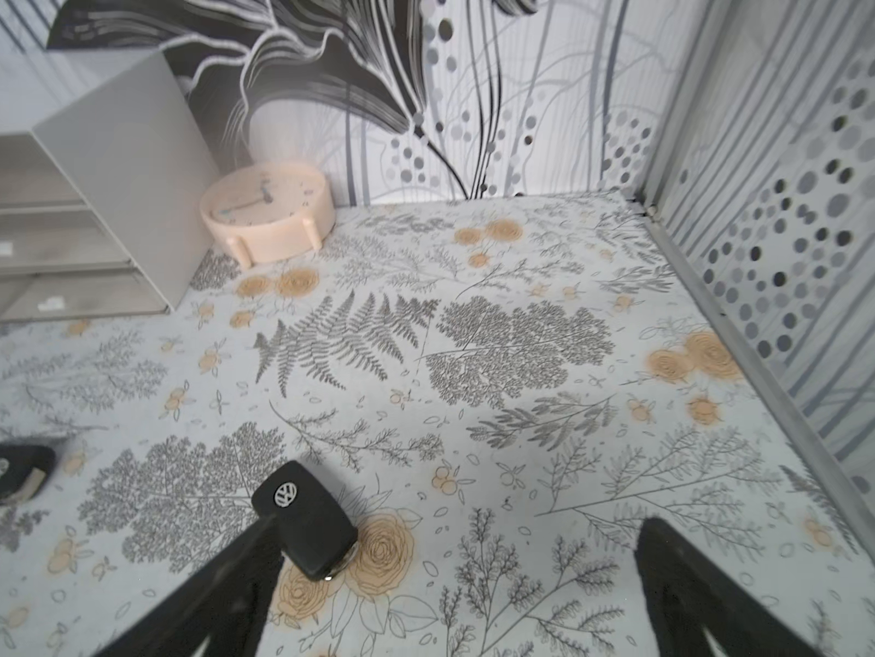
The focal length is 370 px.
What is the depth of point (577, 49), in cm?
38.5
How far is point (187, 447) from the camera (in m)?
0.251
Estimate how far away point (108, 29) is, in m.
0.334
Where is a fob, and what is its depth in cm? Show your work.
Pixel: (316, 530)
Endpoints: (270, 476), (342, 567)
Span in the image = sqrt((342 - 270)^2 + (567 - 476)^2) = 116 px
Actual span ≈ 6.7 cm
Distance = focal length * actual span / span in the image = 370 * 6.7 / 116 = 21.4 cm
